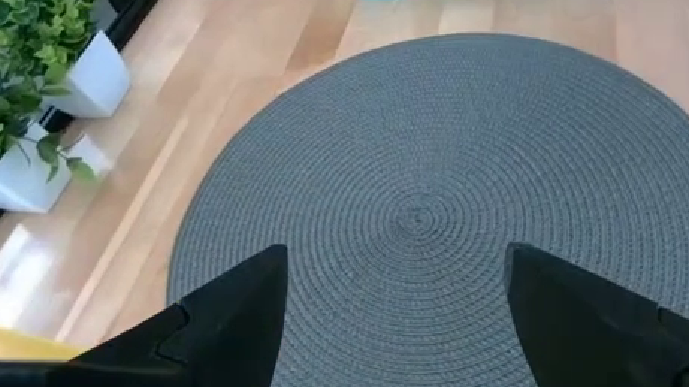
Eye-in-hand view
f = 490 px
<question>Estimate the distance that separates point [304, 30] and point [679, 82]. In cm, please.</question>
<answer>approximately 33.0 cm</answer>
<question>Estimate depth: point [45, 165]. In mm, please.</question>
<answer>approximately 417 mm</answer>
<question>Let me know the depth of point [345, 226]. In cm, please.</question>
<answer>approximately 34.2 cm</answer>
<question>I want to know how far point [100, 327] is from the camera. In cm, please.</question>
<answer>approximately 34.8 cm</answer>
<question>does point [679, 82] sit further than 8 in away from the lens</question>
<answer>yes</answer>
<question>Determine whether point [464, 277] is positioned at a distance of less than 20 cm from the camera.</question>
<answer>no</answer>
